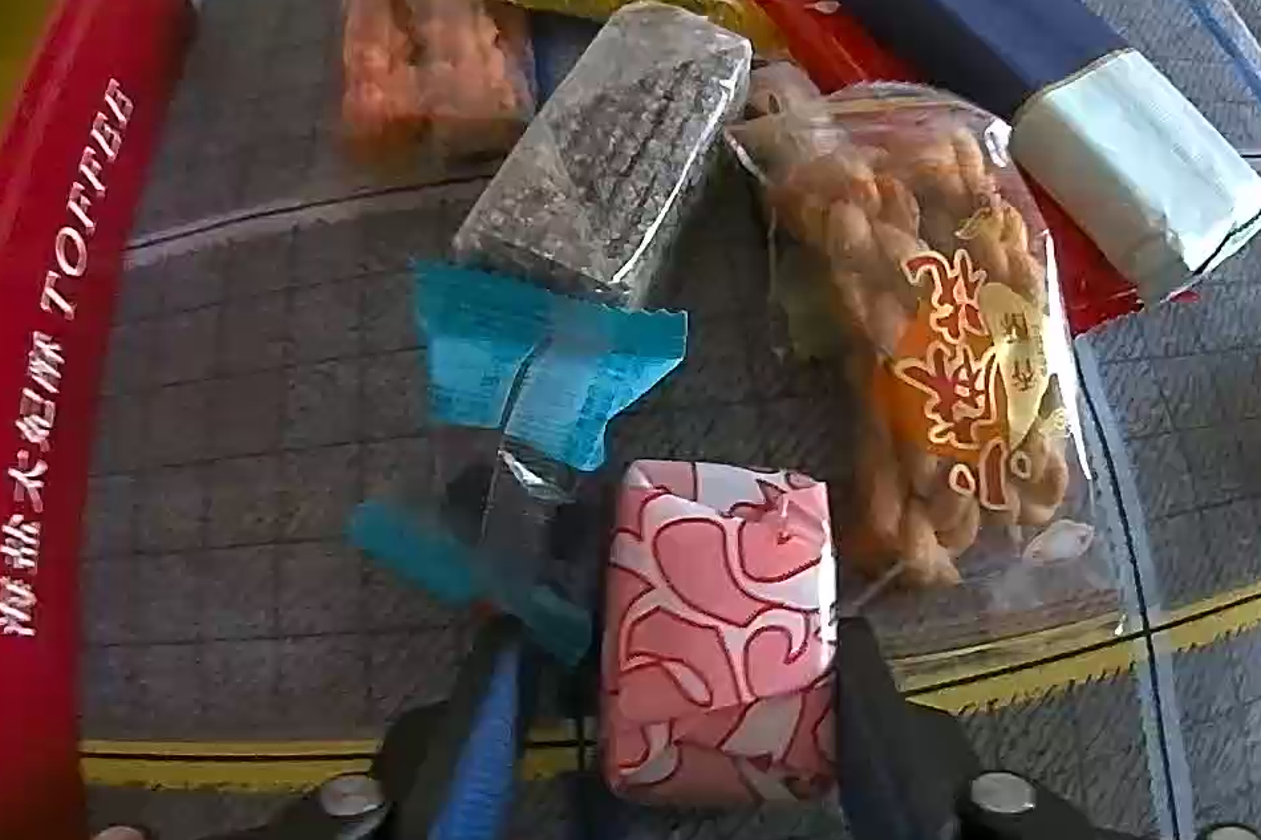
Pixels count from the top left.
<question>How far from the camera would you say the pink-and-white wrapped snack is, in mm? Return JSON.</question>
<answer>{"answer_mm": 104}</answer>
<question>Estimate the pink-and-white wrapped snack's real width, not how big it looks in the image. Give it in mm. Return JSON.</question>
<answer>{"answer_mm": 32}</answer>
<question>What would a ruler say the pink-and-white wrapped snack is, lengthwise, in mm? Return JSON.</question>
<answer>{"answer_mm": 48}</answer>
